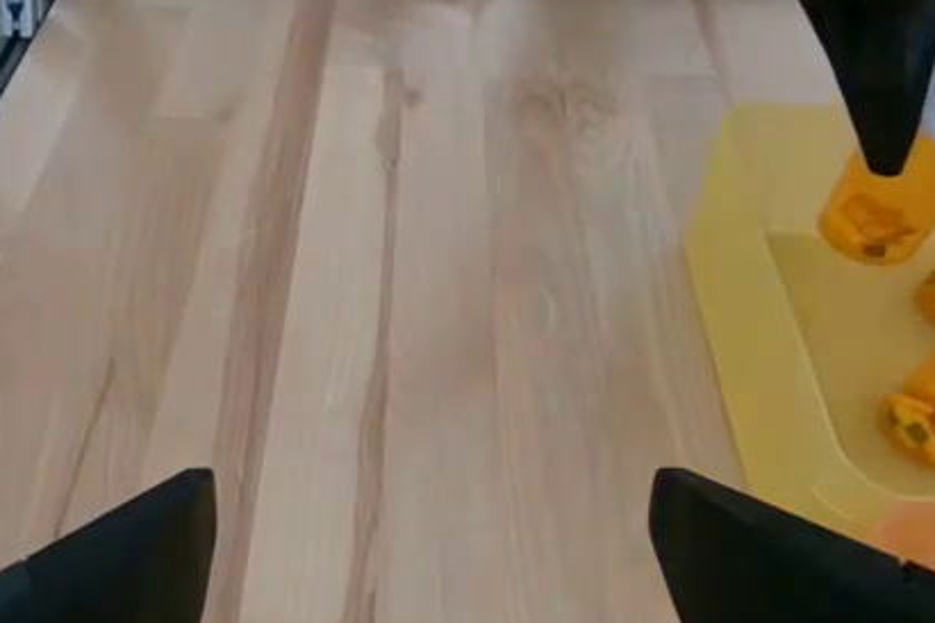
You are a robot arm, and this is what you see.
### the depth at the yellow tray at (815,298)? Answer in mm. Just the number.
339

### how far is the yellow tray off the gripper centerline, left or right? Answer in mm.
199 to the right

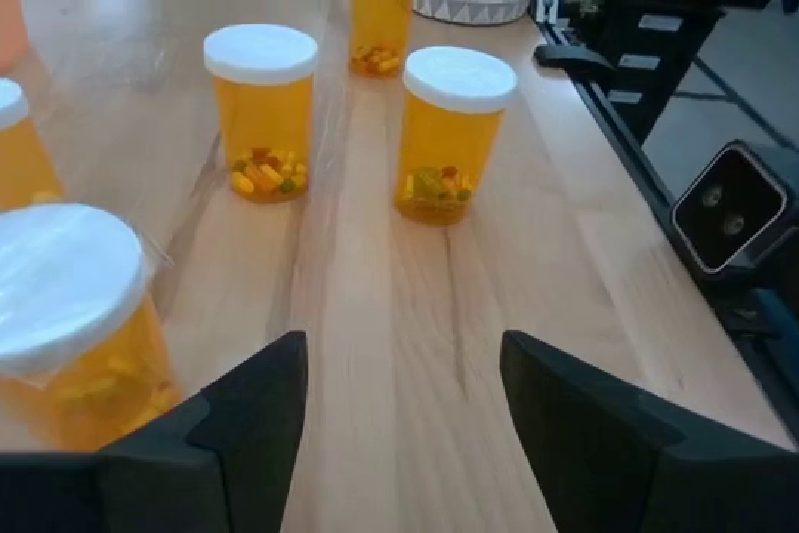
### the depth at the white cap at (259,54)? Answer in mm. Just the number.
183

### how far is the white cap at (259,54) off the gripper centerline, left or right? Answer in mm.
50 to the left

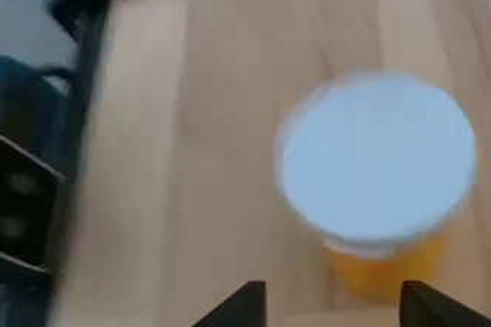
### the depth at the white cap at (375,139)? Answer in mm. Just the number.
115

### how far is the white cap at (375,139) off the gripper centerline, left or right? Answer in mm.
11 to the right

